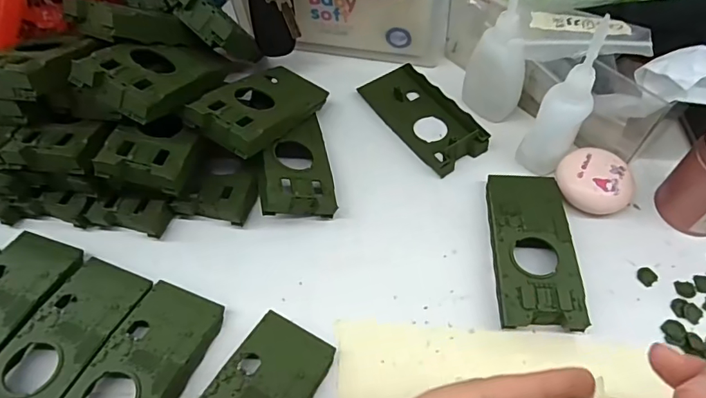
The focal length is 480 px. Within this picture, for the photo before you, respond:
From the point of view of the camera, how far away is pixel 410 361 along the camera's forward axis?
0.875ft

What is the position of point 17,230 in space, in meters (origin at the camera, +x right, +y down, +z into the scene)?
(-0.214, 0.020, 0.318)

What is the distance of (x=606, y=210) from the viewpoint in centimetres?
30.0

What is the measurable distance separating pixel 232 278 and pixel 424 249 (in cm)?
12.1

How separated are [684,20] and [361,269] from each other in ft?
0.799

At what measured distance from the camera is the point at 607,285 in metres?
0.286

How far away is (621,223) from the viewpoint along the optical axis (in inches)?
12.13

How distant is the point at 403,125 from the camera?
363 millimetres

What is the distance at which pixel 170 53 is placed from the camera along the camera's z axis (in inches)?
12.22

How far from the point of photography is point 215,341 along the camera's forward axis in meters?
0.278

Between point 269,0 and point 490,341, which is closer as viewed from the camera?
point 490,341

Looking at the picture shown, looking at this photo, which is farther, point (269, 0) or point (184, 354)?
point (269, 0)

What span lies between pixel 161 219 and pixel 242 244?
53 mm

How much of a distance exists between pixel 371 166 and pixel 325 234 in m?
0.063

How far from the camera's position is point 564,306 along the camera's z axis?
0.259m

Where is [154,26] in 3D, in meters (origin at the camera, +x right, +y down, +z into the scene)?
(-0.123, -0.107, 0.305)

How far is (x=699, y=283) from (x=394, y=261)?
187 mm

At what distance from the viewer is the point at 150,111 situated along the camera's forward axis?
0.270 metres

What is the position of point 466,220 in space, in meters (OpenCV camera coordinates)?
(0.075, 0.014, 0.315)

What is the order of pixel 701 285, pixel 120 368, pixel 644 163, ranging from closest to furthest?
pixel 120 368, pixel 701 285, pixel 644 163

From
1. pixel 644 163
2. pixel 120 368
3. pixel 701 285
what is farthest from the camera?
pixel 644 163

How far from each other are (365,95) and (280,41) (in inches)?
3.01

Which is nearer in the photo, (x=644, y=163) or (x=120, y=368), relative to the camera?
(x=120, y=368)
